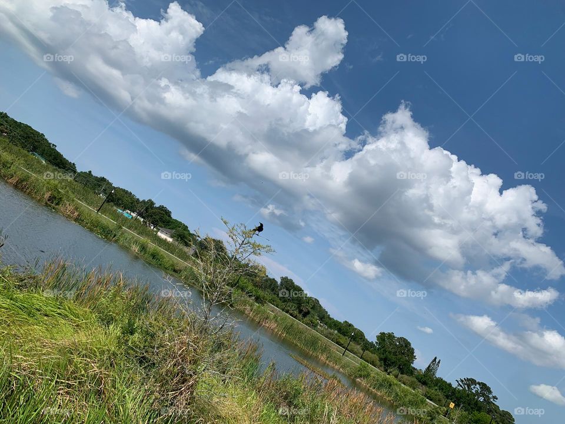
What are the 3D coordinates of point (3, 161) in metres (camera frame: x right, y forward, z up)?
(-22.57, 28.80, 4.08)

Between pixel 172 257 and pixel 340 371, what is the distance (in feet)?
71.6

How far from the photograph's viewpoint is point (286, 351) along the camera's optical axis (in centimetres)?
2798

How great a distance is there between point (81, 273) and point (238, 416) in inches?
330

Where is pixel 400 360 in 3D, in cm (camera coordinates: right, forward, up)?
(2234, 6731, -2802)

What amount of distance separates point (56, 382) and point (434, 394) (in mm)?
62726

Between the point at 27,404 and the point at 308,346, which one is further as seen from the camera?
the point at 308,346

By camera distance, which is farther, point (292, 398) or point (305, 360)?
point (305, 360)

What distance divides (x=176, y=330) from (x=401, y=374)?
67.0 m

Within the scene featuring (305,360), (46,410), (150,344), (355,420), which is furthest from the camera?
(305,360)

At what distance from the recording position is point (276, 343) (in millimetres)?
29531

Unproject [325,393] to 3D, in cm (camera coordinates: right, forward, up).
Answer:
(156, 1298, -663)

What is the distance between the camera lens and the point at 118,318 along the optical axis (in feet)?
28.8

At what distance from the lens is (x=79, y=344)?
6246 mm

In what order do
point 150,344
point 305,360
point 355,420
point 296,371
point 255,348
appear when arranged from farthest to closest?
point 305,360 → point 296,371 → point 255,348 → point 355,420 → point 150,344

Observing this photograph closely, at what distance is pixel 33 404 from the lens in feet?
14.4

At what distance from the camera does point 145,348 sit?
6562 mm

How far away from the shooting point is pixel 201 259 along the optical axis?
349 inches

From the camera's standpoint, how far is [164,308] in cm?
1216

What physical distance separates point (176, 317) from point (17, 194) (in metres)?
24.4

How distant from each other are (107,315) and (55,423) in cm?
520

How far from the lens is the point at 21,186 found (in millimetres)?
28625

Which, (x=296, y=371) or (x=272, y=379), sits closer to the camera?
(x=272, y=379)
